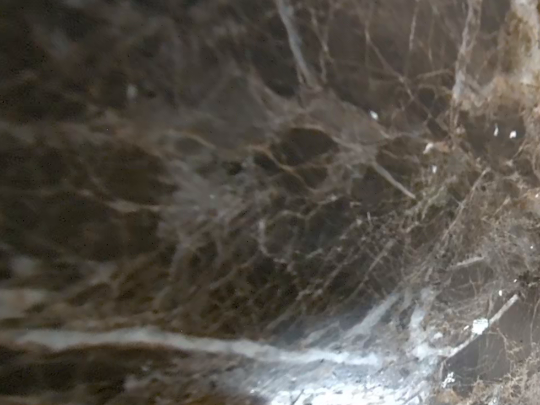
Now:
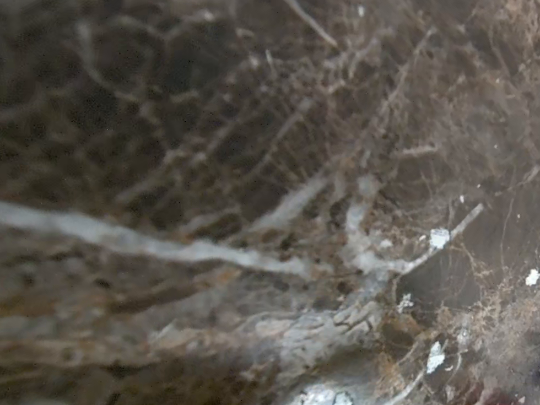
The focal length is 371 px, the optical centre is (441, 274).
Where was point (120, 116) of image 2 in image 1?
[275, 274]
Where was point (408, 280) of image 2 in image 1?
[452, 362]
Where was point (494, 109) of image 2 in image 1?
[532, 218]
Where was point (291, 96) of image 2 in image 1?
[381, 239]
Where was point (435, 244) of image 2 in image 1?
[475, 331]
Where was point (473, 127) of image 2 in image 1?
[513, 235]
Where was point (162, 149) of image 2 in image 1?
[297, 290]
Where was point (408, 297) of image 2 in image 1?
[451, 375]
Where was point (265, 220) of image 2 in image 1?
[355, 328]
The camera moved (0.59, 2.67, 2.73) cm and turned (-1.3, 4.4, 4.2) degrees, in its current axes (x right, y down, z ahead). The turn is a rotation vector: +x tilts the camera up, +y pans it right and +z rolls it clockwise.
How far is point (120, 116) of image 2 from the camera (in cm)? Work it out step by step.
Same point in image 1: (275, 274)
Lens distortion: small, but non-square pixels can throw off triangulation
Estimated depth ≈ 6.4 cm
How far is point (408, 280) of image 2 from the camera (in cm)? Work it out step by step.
Same point in image 1: (452, 362)
Lens distortion: small, but non-square pixels can throw off triangulation
Estimated depth ≈ 11.6 cm
